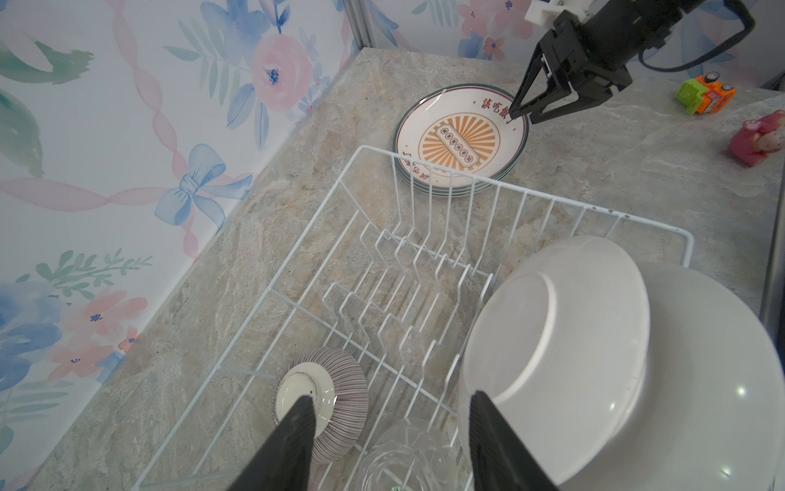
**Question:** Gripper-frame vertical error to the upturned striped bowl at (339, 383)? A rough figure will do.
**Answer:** Down 16 cm.

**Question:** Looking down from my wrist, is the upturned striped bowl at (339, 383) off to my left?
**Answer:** Yep.

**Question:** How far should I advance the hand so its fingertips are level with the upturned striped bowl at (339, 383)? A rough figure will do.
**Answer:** 14 cm.

